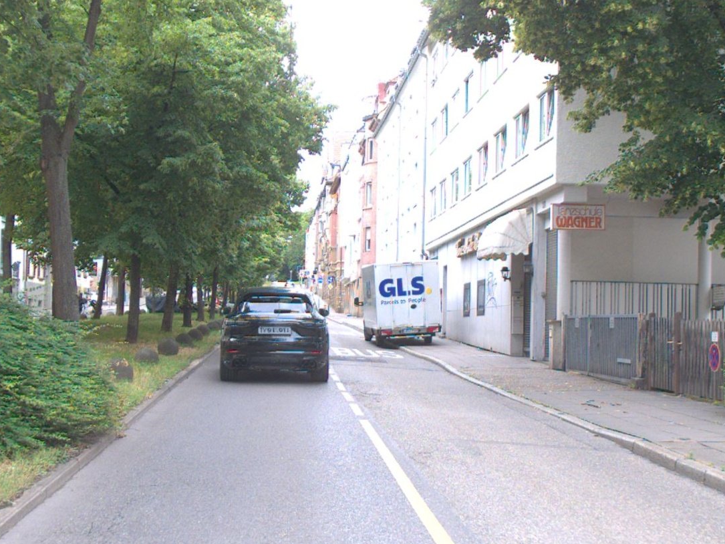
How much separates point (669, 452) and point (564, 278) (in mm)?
14789

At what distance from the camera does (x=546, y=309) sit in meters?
27.8

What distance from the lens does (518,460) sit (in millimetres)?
10813

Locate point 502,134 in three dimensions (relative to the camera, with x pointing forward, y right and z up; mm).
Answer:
(32163, 4120, 3862)

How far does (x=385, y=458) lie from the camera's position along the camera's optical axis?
1034 cm

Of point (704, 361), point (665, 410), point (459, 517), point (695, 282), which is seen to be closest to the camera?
point (459, 517)

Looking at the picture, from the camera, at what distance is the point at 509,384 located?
22.3 m

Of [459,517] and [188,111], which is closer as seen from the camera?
[459,517]

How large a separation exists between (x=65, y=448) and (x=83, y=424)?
25cm

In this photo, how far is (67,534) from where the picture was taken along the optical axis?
261 inches

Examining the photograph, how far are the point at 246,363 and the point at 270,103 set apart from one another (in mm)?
10246

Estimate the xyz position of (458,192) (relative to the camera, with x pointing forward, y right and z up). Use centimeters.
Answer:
(3935, 348, 274)

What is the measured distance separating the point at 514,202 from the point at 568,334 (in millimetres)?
5377

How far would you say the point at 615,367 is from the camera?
22.2 m

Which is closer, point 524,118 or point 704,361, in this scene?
point 704,361

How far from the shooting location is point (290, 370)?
726 inches

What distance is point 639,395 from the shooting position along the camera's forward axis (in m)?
19.0

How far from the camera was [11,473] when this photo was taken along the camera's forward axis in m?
7.61

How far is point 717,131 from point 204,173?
10.7 metres

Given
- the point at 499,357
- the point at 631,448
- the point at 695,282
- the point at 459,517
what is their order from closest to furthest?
the point at 459,517 → the point at 631,448 → the point at 695,282 → the point at 499,357

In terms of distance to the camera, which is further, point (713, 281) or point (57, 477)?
point (713, 281)

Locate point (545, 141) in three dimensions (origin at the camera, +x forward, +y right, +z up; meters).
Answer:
(27.11, 4.55, 3.09)

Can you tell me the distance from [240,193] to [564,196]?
7.96m
